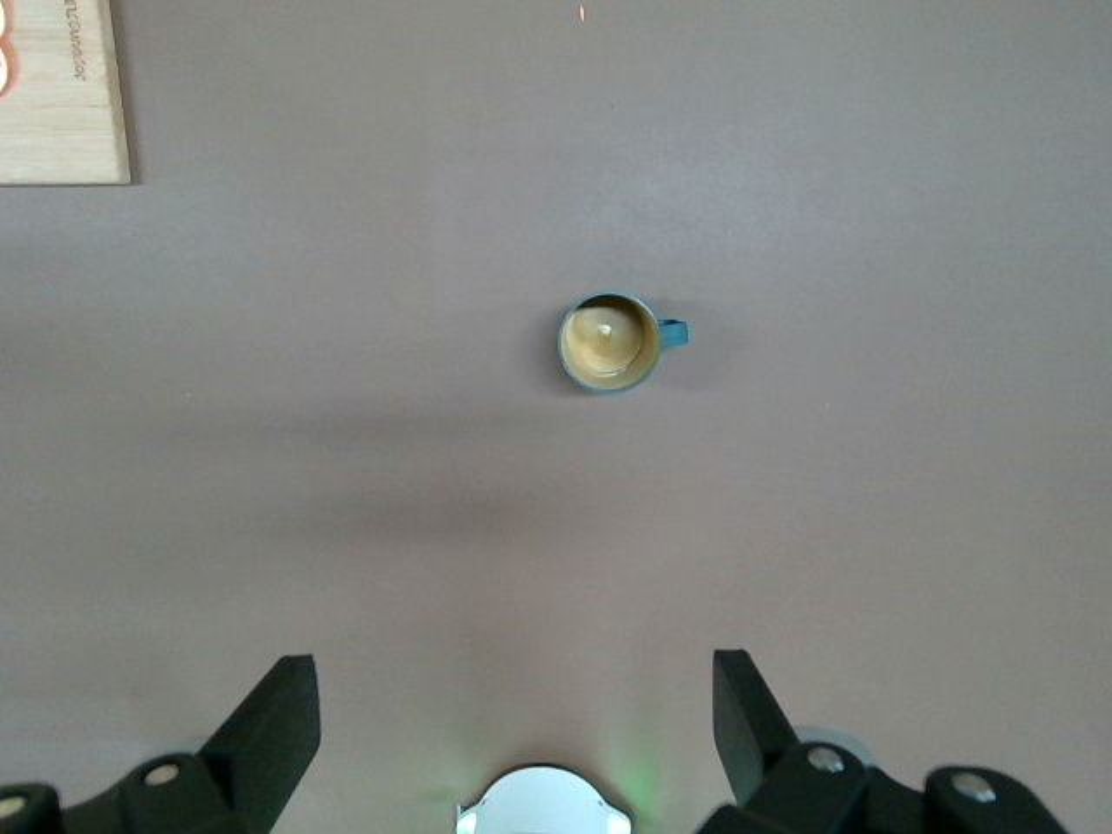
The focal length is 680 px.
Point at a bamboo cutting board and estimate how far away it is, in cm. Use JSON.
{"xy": [59, 82], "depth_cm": 59.4}
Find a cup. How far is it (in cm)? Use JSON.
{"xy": [612, 343], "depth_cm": 62.5}
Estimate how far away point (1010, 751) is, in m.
0.687
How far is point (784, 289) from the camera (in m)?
0.612
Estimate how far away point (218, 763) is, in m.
0.114
